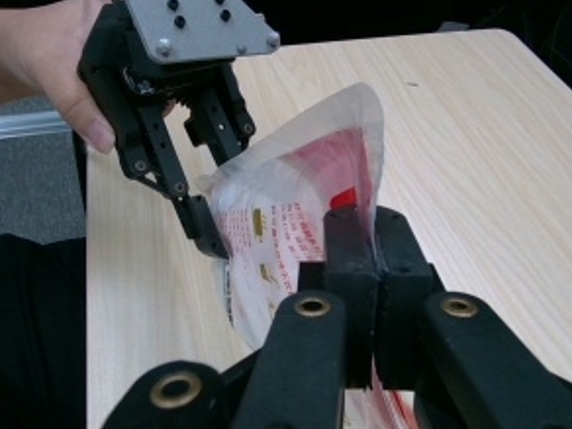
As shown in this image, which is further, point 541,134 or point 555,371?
point 541,134

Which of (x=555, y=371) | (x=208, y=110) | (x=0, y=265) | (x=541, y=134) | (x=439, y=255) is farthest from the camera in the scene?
(x=541, y=134)

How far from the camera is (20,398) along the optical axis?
375 millimetres

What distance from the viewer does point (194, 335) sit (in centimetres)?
32.7

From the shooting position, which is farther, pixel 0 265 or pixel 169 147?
pixel 0 265

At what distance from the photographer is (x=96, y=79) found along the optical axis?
21.6 cm

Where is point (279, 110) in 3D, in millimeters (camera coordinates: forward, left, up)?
(484, 6, 118)

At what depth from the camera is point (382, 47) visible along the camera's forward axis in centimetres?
57.1

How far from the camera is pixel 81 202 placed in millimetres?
1164

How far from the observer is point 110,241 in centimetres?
37.5

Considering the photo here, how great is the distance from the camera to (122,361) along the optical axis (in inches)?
12.39

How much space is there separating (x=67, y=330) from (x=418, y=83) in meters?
0.472

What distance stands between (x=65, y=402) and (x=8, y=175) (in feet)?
3.406

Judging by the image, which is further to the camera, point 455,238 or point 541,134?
point 541,134

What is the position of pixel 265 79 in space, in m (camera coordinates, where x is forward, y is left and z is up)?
(0.518, 0.023, 0.163)

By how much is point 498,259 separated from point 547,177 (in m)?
0.137

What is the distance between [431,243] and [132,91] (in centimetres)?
27.8

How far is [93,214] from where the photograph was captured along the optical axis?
1.289ft

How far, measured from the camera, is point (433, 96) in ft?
1.675

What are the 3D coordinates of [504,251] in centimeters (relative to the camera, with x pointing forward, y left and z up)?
(37.6, -20.2, -3.4)

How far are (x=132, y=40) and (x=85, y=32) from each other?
2.21 inches

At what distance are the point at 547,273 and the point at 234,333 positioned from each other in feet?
0.918

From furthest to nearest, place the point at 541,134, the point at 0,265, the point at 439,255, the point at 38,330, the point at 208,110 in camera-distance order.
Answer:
the point at 541,134 → the point at 0,265 → the point at 38,330 → the point at 439,255 → the point at 208,110
